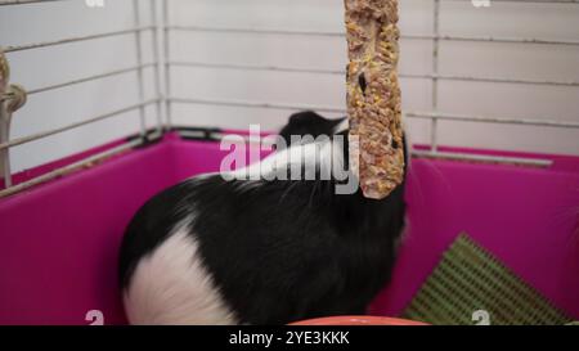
- the green plastic mat at x=479, y=292 to the orange plastic dish at x=358, y=320 dist: 0.19 m
